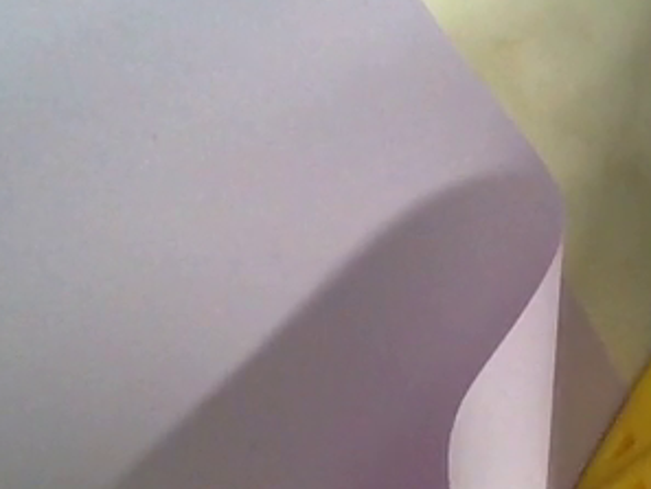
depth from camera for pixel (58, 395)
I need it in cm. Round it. In this image, the depth of pixel (58, 395) is roughly 10 cm.
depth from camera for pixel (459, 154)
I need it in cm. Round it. In this image, the depth of pixel (459, 154) is roughly 13 cm.
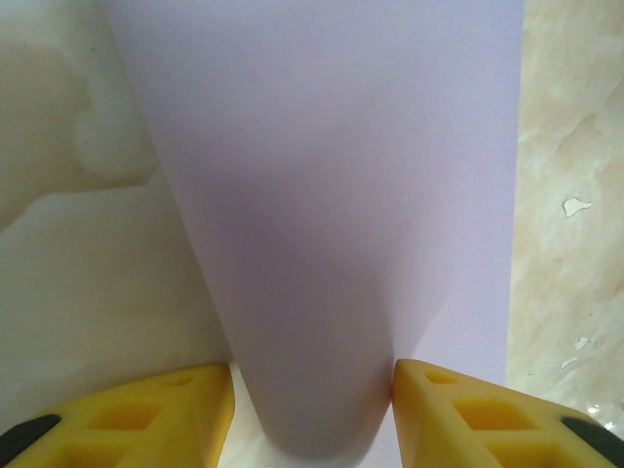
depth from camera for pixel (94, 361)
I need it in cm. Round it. In this image, the depth of pixel (94, 361) is roughly 8 cm.
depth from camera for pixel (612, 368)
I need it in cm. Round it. In this image, the depth of pixel (612, 368) is roughly 19 cm.
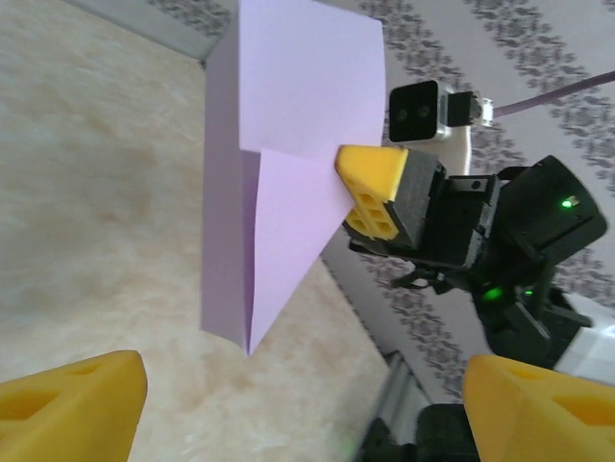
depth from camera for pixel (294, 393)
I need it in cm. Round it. In this image, the depth of pixel (294, 393) is roughly 44 cm.
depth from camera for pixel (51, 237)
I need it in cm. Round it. In this image, the depth of pixel (51, 237) is roughly 31 cm.
